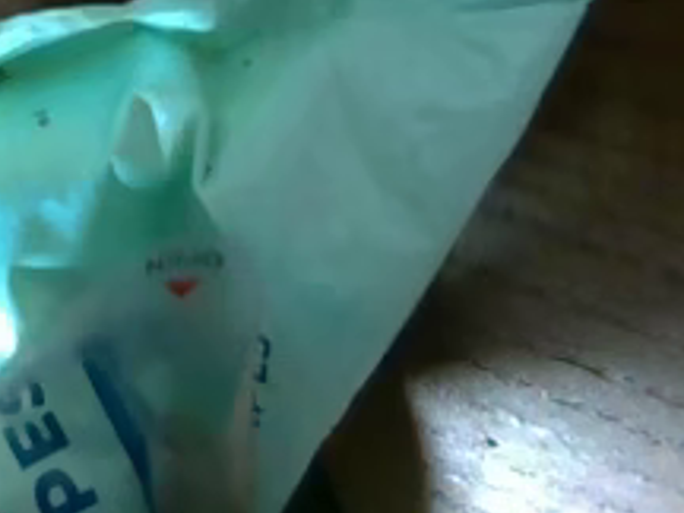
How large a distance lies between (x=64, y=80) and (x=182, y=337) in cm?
2.0

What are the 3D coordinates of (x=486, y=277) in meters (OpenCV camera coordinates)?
(0.012, 0.001, 0.092)

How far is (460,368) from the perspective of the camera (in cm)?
9.9

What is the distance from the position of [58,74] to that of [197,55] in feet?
0.033

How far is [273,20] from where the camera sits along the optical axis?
0.070m

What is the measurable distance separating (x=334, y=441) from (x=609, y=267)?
0.116 ft

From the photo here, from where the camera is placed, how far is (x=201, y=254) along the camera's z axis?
0.071 meters

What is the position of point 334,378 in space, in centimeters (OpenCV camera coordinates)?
(-0.1, 0.9, 7.7)

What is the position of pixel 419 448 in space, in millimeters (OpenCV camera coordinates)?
(7, 18, 106)

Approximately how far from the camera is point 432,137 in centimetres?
7.3

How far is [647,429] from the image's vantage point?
9.6 cm

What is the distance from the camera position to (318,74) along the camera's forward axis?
0.070 m

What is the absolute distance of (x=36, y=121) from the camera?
0.233 feet

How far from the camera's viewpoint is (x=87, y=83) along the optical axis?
7.0cm

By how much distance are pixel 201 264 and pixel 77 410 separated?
13 millimetres

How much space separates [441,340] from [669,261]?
21mm

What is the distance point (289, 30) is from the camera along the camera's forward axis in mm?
70
